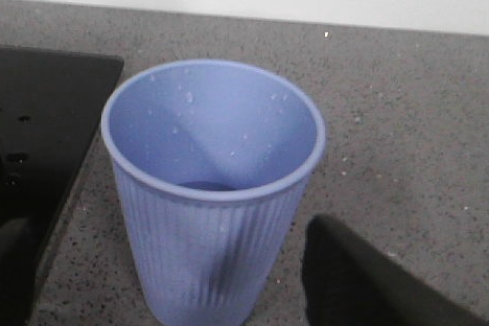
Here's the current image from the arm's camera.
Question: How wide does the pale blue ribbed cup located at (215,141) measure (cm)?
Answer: 7.3 cm

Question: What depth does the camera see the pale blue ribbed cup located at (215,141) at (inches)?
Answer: 9.5 in

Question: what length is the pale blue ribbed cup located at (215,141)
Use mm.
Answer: 110 mm

